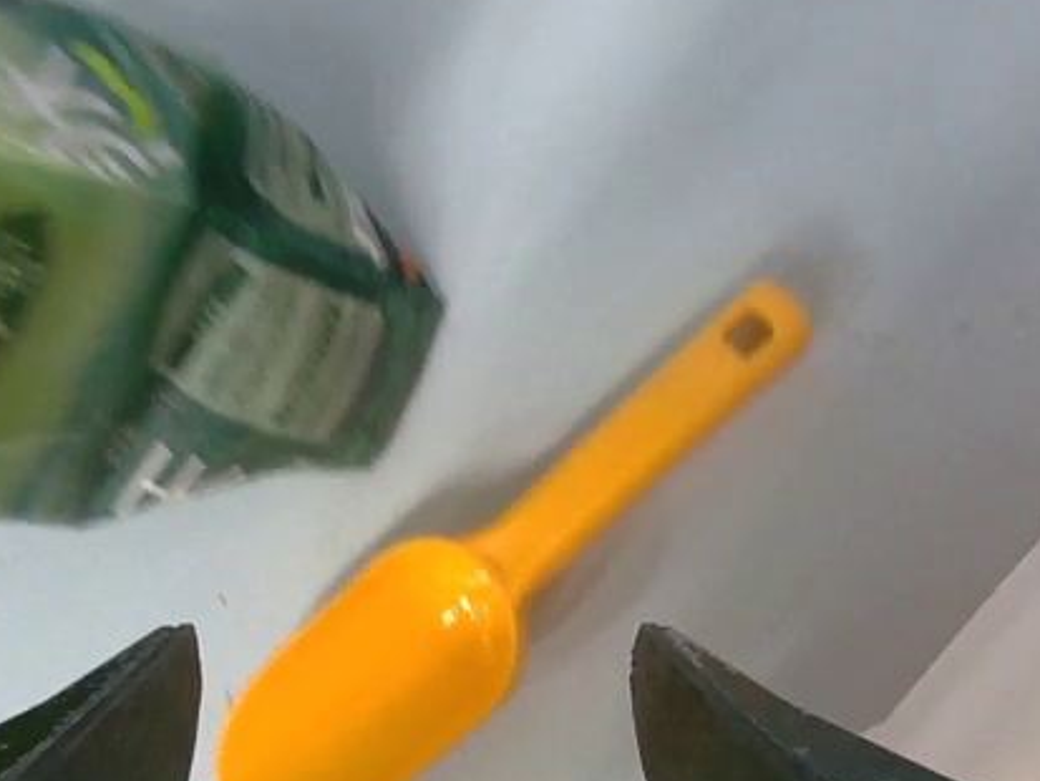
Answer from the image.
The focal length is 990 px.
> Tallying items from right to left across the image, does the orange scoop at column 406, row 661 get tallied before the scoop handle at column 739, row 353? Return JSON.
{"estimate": "no"}
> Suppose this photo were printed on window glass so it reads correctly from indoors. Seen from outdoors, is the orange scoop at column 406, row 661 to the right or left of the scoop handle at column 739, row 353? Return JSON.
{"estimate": "right"}
